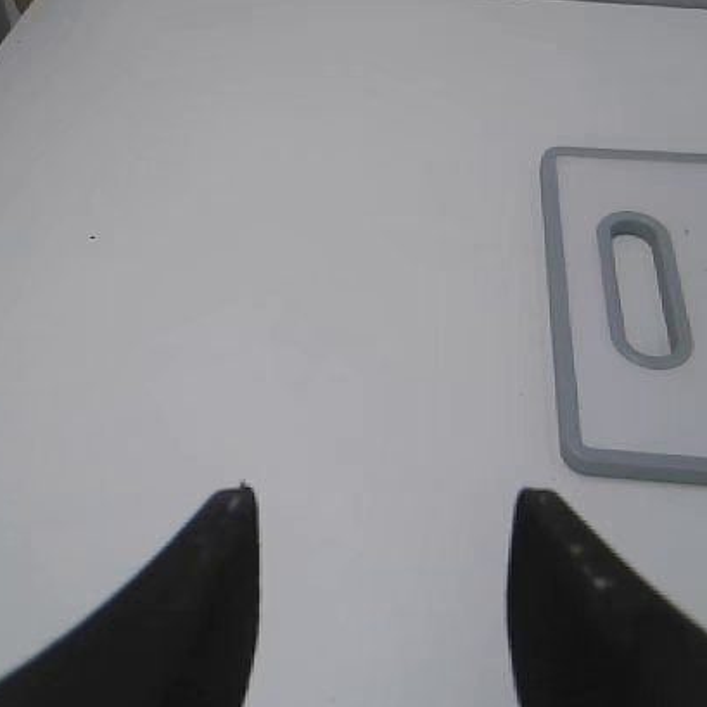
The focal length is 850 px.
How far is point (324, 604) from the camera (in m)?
0.348
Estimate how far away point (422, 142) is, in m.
0.542
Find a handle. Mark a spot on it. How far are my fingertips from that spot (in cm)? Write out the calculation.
Where the fingertips would meet: at (383, 558), depth: about 12.0 cm
Handle: at (626, 223), depth: about 48.6 cm
Forward = object depth - fingertip depth = 48.6 - 12.0 = 36.6 cm
Right of the fingertips: about 14.5 cm
Down from the fingertips: about -9.2 cm
Distance = sqrt(forward^2 + right^2 + down^2) = sqrt(36.6^2 + 14.5^2 + (-9.2)^2) = 40.4 cm
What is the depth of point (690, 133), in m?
0.547
